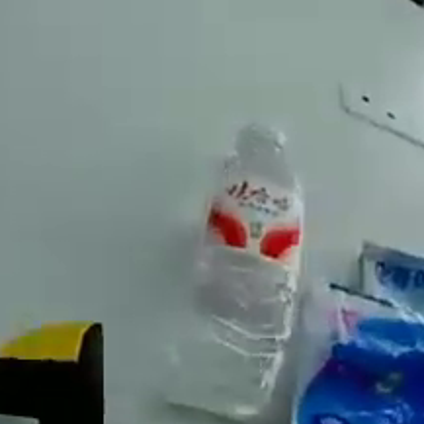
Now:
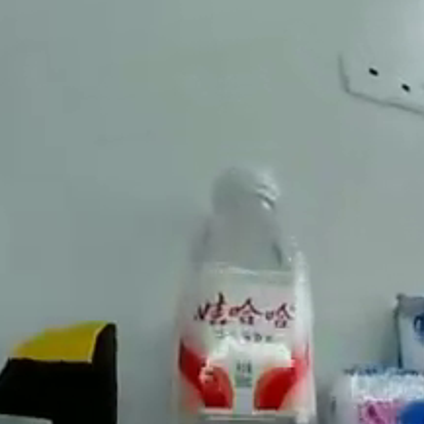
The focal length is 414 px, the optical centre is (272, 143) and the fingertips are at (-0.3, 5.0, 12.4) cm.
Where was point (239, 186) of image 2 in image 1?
[258, 135]
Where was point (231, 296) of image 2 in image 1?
[252, 183]
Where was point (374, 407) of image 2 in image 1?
[341, 309]
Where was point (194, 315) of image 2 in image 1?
[224, 191]
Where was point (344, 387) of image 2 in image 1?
[321, 288]
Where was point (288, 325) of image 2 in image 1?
[288, 209]
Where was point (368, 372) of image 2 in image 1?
[342, 289]
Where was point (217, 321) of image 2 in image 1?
[241, 197]
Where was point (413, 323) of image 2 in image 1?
[374, 266]
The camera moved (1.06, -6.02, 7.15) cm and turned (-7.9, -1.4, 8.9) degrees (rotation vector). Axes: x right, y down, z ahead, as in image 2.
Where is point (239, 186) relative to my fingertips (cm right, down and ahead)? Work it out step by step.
In image 1: (258, 135)
Lens distortion: small
With the camera's turn undone = (258, 135) rotated by (7.9, 1.4, -8.9) degrees = (262, 79)
Disparity in y = 79 - 186 = -107 px
Pixels from centre = 79 - 143 = -64 px
Depth = (focal length * move down - pixels from centre * move ahead) / disparity = (414 * (-6.02) - (-64) * 7.15) / (-107) = (-2492.28 - (-457.6)) / (-107) = -2034.68 / (-107) = 19.0 cm
Right of the camera = (x - centre x) * depth / focal length = (239 - 272) * 19.0 / 414 = -1.5 cm
Down from the camera = (y - centre y) * depth / focal length = (186 - 143) * 19.0 / 414 = 2.0 cm
Offset = (right, down, depth) - fingertips = (-1.5, 2.0, 19.0) - (-0.3, 5.0, 12.4) = (-1.2, -3.0, 6.6) cm
Between the fingers? no
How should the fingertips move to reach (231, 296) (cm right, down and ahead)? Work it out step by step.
In image 1: (252, 183)
Lens distortion: small
With the camera's turn undone = (252, 183) rotated by (7.9, 1.4, -8.9) degrees = (264, 128)
Disparity in y = 128 - 296 = -168 px
Pixels from centre = 128 - 143 = -15 px
Depth = (focal length * move down - pixels from centre * move ahead) / disparity = (414 * (-6.02) - (-15) * 7.15) / (-168) = (-2492.28 - (-107.25)) / (-168) = -2385.03 / (-168) = 14.2 cm
Right of the camera: about -1.5 cm
Down from the camera: about 5.5 cm
Offset = (right, down, depth) - fingertips = (-1.5, 5.5, 14.2) - (-0.3, 5.0, 12.4) = (-1.2, 0.5, 1.8) cm
Between the fingers? no
